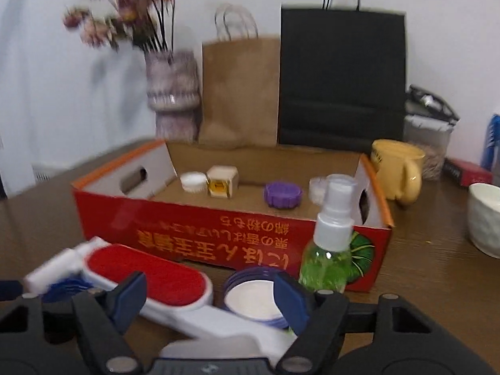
Imagine someone sliding the purple cap at <280, 194> over to the yellow mug. Right or left, in the image?
right
Thinking about the green bottle, would the yellow mug need to go farther away from the camera or closer to the camera to end up in the same spot?
closer
Based on the image, is the purple cap at <280, 194> less than 1.1 inches across? Reply YES or NO.
NO
To get the purple cap at <280, 194> over to the green bottle, would it have to move closer to the camera or farther from the camera?
closer
